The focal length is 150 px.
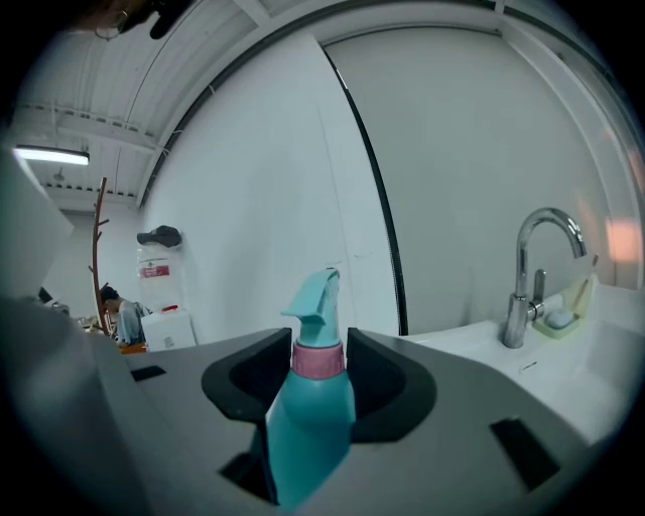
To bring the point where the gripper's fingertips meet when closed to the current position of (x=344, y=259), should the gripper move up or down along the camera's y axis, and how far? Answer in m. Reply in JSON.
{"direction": "up", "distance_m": 0.044}

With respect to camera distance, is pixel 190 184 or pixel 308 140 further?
pixel 190 184

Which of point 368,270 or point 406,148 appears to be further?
point 406,148

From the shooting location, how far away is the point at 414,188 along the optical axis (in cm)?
40.8

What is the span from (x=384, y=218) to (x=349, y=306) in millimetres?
223

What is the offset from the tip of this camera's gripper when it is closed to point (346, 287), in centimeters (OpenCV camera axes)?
(6.1, 2.3, 24.8)

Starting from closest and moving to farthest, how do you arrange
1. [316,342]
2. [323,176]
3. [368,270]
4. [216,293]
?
[316,342], [368,270], [323,176], [216,293]

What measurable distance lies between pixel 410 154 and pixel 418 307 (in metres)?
0.49

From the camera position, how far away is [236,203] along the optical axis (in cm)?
51.2

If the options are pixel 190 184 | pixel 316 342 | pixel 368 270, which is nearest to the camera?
pixel 316 342

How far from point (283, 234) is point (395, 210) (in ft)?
1.13

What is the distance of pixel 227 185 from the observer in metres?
0.54

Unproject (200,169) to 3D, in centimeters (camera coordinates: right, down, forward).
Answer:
(-71.5, -49.8, 66.9)

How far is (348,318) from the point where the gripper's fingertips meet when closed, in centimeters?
27.4

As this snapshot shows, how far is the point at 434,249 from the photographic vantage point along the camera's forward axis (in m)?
0.39

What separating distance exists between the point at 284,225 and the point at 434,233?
1.450 feet

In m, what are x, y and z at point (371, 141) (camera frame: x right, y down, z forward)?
(0.170, -0.404, 0.452)

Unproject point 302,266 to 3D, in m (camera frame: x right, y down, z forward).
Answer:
(-0.055, 0.029, 0.401)

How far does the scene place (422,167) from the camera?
1.293 feet

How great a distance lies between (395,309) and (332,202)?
0.975 feet

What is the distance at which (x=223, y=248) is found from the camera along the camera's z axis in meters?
0.54

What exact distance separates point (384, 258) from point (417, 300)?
8.54 inches

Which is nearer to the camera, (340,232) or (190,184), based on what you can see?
(340,232)

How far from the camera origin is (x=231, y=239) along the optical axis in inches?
20.49

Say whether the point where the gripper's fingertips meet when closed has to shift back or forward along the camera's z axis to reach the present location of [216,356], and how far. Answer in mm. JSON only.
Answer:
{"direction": "back", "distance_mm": 54}

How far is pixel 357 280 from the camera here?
0.34m

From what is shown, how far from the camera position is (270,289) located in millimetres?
445
